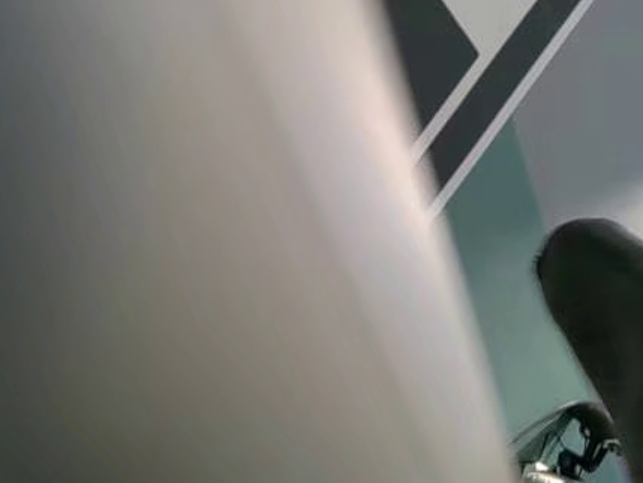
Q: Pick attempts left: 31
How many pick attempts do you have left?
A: 31 attempts
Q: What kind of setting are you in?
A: Indoors, near a painted wall
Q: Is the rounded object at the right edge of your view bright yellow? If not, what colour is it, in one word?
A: Black
Q: Estimate how far the point at pixel <153, 218> lies from the point at <105, 72> in the physical scene. Round it.
A: 2cm
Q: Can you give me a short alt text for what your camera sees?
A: A large blurry pale surface blocks most of the view, with a dark rounded object and a striped green and grey wall beyond it.
Q: From the viewpoint of this shot, is the point at pixel <153, 218> under 10cm away? Yes or no?
A: Yes
